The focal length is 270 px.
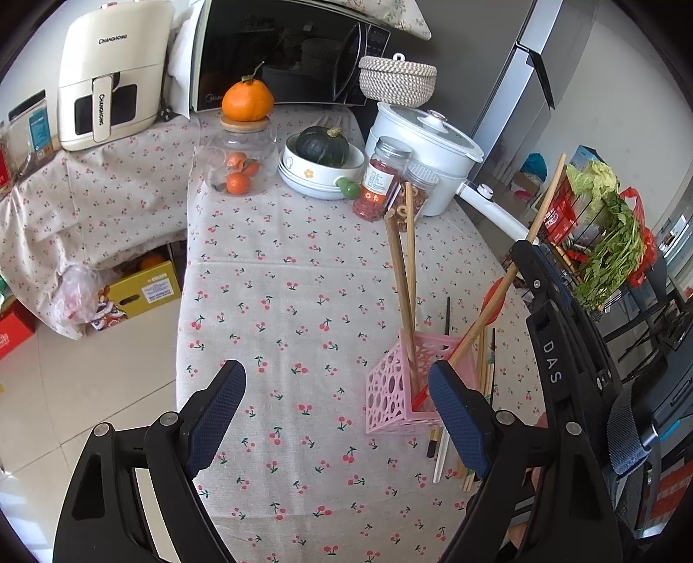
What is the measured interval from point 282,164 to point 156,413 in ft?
1.896

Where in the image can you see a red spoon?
[490,294]

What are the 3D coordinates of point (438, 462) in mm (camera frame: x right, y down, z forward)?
(110, 189, 236)

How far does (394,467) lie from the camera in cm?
23.0

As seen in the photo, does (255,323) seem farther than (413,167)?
No

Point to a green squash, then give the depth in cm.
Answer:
[322, 160], 42.0 cm

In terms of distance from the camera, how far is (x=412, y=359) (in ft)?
0.661

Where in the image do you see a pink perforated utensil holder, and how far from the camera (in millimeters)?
(396, 389), 207 millimeters

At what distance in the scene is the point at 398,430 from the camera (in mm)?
242

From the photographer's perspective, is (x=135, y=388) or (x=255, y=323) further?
(x=135, y=388)

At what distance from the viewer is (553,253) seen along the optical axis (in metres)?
0.475

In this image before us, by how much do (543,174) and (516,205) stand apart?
1.743ft

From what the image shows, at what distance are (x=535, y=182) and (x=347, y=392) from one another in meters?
2.899

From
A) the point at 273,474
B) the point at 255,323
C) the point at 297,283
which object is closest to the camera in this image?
the point at 273,474

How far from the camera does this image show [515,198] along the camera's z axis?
212.5 cm

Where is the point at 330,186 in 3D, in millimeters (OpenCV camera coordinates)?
(-13, -181, 429)

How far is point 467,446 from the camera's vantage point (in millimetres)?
70

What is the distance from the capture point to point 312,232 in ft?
1.342

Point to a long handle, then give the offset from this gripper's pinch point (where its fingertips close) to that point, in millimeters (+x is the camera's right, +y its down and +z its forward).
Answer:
[498, 214], offset (324, -193, 322)

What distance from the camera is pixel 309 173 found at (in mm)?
411

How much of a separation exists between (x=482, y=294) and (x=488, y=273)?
0.241ft
